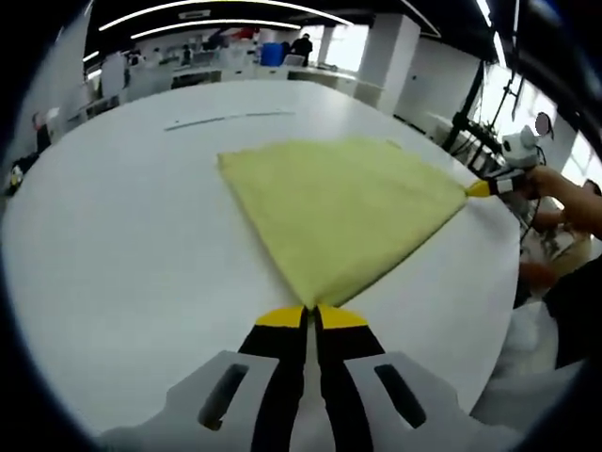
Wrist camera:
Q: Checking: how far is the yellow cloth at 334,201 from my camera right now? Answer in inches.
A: 7.9 inches.
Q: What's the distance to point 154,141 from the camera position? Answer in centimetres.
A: 25.1 centimetres.
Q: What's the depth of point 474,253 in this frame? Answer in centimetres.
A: 19.6 centimetres.
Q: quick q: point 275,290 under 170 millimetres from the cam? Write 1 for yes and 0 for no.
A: 1
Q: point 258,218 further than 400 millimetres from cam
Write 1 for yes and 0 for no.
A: 0
